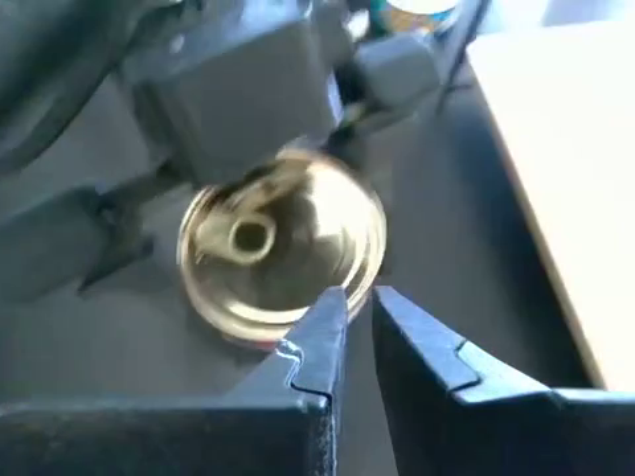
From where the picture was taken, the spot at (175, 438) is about 3.4 cm away.
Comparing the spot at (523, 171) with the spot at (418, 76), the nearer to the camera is the spot at (418, 76).
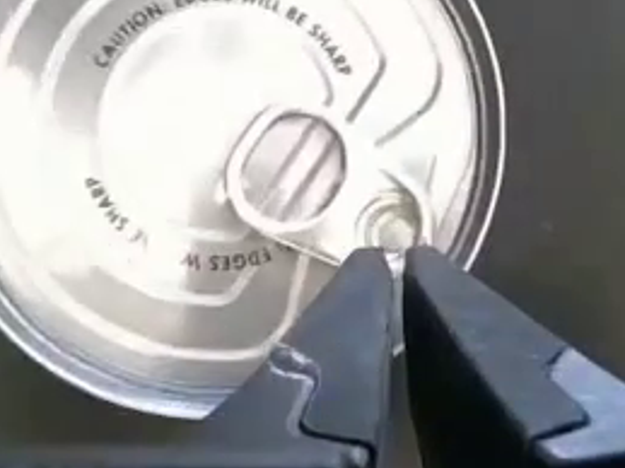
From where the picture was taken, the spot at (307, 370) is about 7.1 cm away.
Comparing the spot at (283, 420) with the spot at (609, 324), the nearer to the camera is the spot at (283, 420).
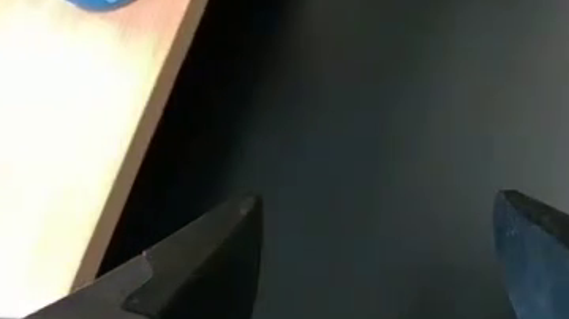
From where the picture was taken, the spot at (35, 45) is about 27.7 cm away.
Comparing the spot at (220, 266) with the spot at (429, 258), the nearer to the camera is the spot at (220, 266).
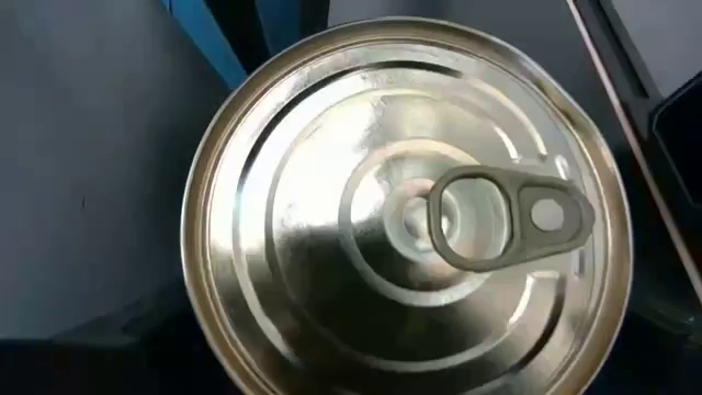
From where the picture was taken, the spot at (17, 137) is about 13.6 cm away.
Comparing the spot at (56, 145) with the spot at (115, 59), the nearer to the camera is the spot at (56, 145).
